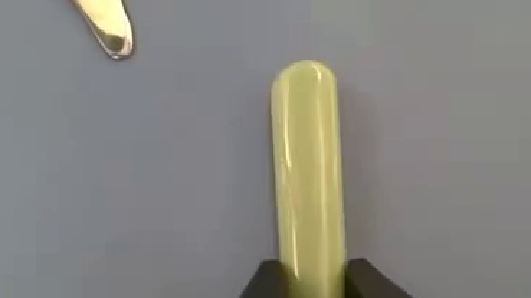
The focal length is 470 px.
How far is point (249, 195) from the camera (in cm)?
10.9
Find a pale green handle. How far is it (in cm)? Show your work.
Position in the image: (307, 200)
Opposite edges: (279, 262), (345, 258)
Apparent span = √((345 − 279)² + (262 − 258)²) = 66 px
Physical span ≈ 1.4 cm
Distance from the camera = focal length × physical span ÷ apparent span = 470 × 1.4 ÷ 66 = 10.0 cm
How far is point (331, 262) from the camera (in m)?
0.094
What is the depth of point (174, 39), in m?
0.133
